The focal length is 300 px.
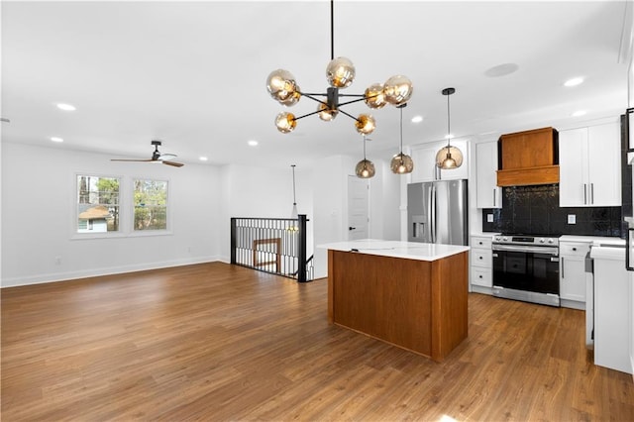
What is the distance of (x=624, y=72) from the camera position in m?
2.77

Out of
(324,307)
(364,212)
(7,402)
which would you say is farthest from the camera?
(364,212)

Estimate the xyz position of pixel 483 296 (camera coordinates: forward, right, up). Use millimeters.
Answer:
(4660, 2569, -1319)

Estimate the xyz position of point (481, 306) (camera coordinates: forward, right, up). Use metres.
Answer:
(4.18, 2.28, -1.32)

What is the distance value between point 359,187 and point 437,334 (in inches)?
176

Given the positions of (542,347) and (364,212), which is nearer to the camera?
(542,347)

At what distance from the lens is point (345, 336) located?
3.21 metres

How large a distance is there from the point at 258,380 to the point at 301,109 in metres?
2.91

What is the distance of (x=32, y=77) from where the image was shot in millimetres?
2809

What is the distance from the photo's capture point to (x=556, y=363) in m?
2.60

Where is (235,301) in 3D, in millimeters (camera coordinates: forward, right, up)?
(4477, -1208, -1340)

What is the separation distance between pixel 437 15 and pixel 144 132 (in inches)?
175

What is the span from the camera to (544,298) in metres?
4.16

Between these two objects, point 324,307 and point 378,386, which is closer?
point 378,386

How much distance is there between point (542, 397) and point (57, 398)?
3421 mm

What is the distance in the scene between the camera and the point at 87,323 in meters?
3.63

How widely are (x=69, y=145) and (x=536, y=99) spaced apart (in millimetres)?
7376

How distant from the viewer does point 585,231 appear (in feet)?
14.3

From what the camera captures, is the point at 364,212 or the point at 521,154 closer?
the point at 521,154

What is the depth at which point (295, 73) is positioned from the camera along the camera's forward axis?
9.09 ft

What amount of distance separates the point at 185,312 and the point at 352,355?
7.83ft

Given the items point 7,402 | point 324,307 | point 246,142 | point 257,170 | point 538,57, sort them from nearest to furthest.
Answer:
point 7,402, point 538,57, point 324,307, point 246,142, point 257,170

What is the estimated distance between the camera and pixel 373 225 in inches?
280
